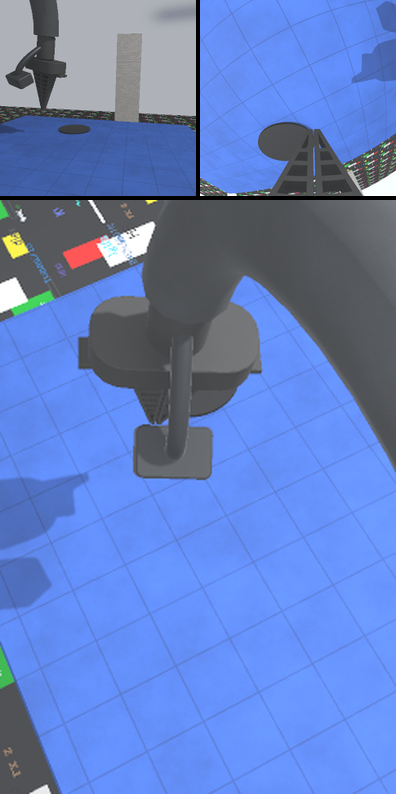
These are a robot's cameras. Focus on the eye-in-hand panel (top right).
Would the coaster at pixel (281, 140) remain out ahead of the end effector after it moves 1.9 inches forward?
yes
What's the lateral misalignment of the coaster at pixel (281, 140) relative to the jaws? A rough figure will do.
left 5 centimetres
